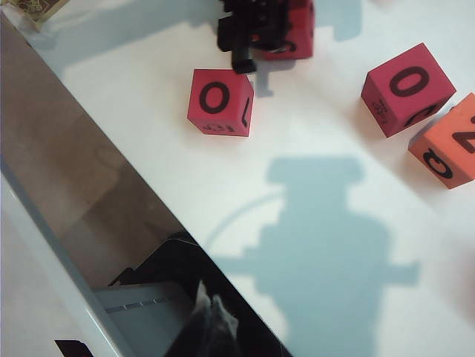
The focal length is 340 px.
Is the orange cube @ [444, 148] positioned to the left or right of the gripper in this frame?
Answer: Right.
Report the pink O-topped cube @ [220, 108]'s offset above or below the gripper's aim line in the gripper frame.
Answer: 2.8 cm down.
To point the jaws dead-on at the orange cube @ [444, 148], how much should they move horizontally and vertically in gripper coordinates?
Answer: 16.4 cm right / 3.8 cm down.
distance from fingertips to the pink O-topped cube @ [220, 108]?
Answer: 24.2 cm.
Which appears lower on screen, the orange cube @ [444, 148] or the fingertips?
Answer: The fingertips.
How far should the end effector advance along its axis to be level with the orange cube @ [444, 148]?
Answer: 18.0 cm.
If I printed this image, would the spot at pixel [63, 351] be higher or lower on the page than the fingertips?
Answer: Lower.
